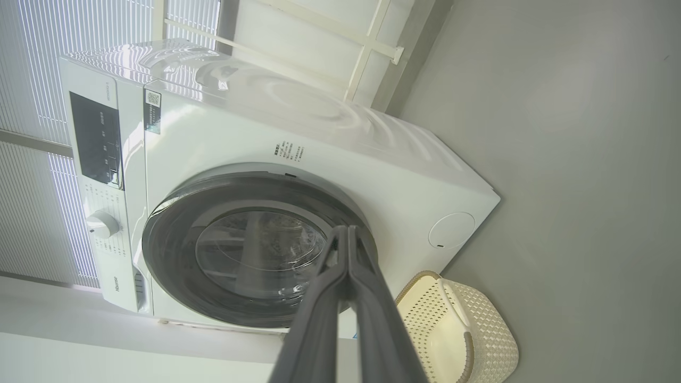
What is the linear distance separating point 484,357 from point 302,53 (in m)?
1.37

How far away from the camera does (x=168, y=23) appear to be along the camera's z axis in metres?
1.02

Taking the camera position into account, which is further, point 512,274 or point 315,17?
point 315,17

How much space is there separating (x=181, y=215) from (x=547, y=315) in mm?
662

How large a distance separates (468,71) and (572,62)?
0.35 meters

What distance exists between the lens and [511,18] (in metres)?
0.69

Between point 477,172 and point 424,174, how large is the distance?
26.3 cm

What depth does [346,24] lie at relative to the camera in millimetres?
1203

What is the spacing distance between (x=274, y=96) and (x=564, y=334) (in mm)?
699

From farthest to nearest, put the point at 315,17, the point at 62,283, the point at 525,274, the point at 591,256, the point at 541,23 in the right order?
the point at 62,283 > the point at 315,17 > the point at 541,23 > the point at 525,274 > the point at 591,256

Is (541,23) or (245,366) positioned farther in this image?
(245,366)

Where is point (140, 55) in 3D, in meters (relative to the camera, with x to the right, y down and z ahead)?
(-0.372, -0.299, 0.476)

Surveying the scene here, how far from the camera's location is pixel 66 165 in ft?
4.70

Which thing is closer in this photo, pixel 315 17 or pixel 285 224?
pixel 285 224

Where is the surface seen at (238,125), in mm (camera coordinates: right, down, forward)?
(-162, -142, 421)

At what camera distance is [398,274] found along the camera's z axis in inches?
26.03

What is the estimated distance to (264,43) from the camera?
1.22 metres

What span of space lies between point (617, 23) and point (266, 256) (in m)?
0.82

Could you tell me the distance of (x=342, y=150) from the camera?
461 mm

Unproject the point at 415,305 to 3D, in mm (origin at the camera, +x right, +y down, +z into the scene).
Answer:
(187, 226, 638)

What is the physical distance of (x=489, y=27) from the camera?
2.519ft

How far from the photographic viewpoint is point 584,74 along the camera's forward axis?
0.47 meters

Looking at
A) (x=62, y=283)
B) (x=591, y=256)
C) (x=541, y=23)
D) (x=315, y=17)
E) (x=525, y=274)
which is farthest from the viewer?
(x=62, y=283)
